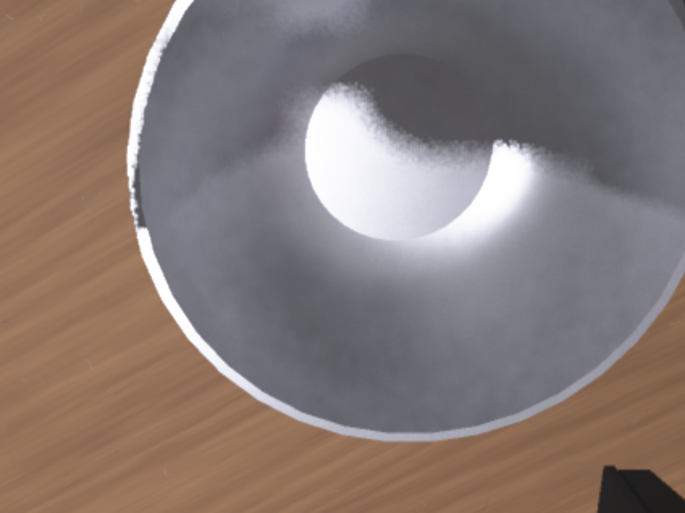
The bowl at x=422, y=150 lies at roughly 0.259 m from the camera.
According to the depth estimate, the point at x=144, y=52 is 0.248 m from the camera.
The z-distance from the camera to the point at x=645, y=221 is 0.231 m.
